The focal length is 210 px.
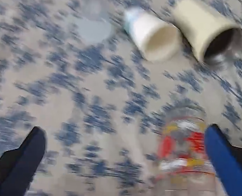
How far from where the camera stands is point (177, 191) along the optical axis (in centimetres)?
22.8

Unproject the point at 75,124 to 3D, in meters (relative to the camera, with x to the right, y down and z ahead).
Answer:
(-0.058, 0.035, 0.275)

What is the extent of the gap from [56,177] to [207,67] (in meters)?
0.288

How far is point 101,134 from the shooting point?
26.9cm

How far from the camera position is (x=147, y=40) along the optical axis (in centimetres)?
31.3

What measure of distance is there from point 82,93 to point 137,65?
0.329 ft

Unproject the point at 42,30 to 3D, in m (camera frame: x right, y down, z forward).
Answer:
(-0.155, -0.127, 0.383)

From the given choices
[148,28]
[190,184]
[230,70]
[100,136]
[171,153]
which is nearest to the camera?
[171,153]

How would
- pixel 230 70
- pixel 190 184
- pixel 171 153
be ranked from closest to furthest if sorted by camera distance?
pixel 171 153
pixel 190 184
pixel 230 70

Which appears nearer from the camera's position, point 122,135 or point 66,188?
point 66,188

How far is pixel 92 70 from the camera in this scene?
0.331 m

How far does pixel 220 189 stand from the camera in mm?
228

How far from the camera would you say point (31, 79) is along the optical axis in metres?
0.312

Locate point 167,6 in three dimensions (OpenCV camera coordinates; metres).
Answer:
(0.110, -0.215, 0.463)

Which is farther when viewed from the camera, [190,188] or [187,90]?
[187,90]

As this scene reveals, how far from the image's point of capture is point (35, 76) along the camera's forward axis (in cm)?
31.7

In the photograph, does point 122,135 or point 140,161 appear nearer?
point 140,161

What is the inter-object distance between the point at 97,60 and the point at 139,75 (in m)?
0.072

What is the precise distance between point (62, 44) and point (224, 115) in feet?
0.969

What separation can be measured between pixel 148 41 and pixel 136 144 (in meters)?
0.155

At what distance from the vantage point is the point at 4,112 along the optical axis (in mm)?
276

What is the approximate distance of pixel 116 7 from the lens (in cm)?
44.6
